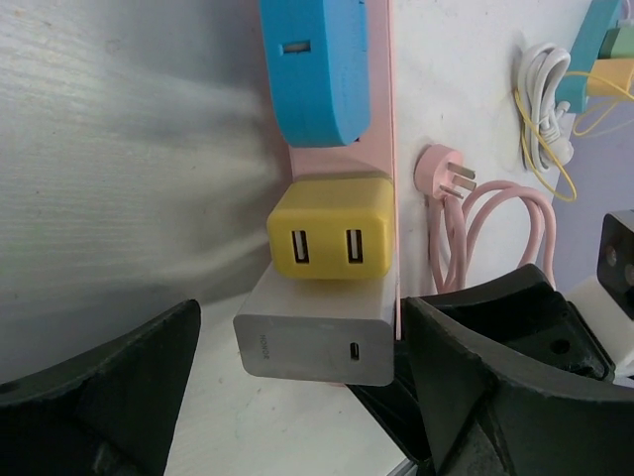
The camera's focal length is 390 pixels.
In a horizontally flipped copy of this photo, which side of the plug located at (439,173) would the blue adapter located at (315,39) be on: left or right?
right

Splitting the photo down the middle, which half would be safe to throw away if the plug located at (439,173) is needed, left or right?
left

Is it false that the plug located at (439,173) is closer to the camera than the white adapter located at (318,331)?
yes

A laser rangefinder at the camera fires one pulse that strikes both the plug located at (439,173) and the blue adapter located at (315,39). Does the reflection off the plug located at (439,173) come back earlier?
no

